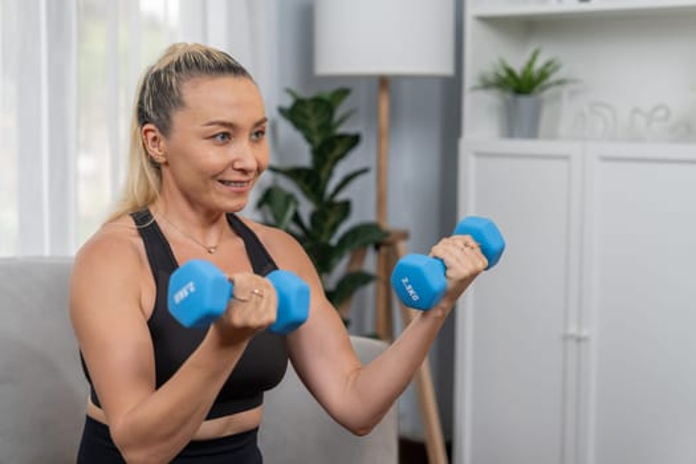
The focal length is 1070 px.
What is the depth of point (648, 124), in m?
2.941
